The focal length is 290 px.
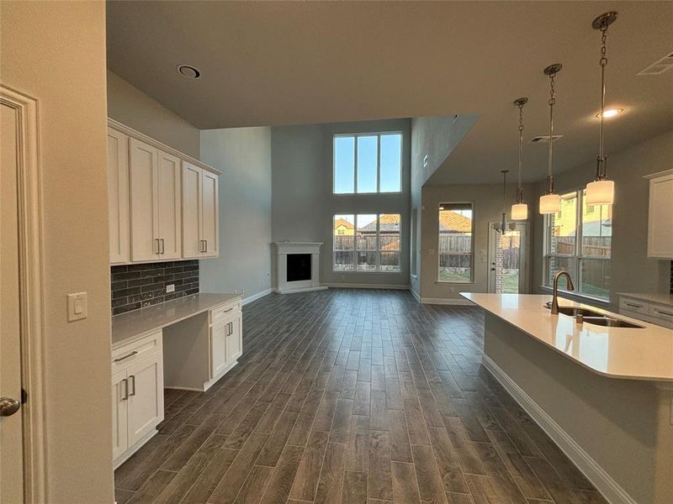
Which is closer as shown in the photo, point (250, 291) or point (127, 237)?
point (127, 237)

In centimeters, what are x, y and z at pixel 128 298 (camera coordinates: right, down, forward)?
(-186, 42, 257)

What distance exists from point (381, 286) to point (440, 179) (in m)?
4.21

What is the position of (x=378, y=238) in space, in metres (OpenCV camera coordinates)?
(1.38, -0.43, 9.48)

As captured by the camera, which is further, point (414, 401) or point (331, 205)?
point (331, 205)

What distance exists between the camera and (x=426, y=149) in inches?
260

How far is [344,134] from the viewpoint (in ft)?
31.3

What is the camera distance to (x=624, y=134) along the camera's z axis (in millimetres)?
3674

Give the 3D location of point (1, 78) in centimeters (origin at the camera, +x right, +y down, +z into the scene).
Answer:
(-117, -61, 100)

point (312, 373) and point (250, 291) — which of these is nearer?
point (312, 373)

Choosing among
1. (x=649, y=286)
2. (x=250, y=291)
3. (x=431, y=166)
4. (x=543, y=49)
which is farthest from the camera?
(x=250, y=291)

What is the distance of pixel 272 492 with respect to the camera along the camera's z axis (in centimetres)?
170

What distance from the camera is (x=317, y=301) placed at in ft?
23.9

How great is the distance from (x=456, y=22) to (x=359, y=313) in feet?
16.6

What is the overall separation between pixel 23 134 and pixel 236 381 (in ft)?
8.81

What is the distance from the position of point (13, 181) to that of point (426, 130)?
6.71 meters

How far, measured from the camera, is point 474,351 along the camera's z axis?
3.91m

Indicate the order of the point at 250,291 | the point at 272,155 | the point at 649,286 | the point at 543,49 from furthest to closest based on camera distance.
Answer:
the point at 272,155 → the point at 250,291 → the point at 649,286 → the point at 543,49

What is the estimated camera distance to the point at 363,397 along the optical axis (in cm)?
274

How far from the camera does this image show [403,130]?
30.5 ft

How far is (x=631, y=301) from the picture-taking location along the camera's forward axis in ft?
11.8

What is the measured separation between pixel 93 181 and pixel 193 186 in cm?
180

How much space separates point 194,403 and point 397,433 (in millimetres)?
1819
